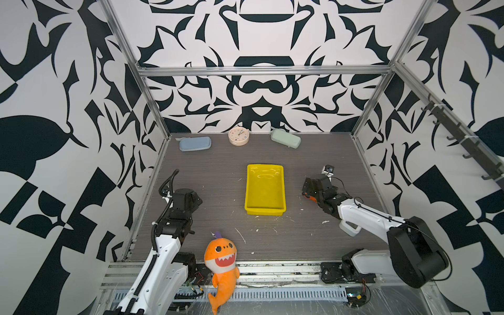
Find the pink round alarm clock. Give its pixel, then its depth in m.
(238, 136), 1.186 m
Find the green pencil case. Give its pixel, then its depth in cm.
(280, 136), 119.5 cm
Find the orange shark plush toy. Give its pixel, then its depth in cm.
(220, 254), 72.3 cm
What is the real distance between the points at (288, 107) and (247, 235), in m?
0.72
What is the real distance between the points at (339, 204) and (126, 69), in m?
1.03
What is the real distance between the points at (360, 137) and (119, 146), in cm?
132.1
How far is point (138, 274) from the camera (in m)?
0.46
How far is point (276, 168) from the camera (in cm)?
102.8
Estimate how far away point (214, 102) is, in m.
1.11
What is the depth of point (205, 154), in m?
1.15
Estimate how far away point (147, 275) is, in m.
0.46
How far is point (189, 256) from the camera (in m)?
0.67
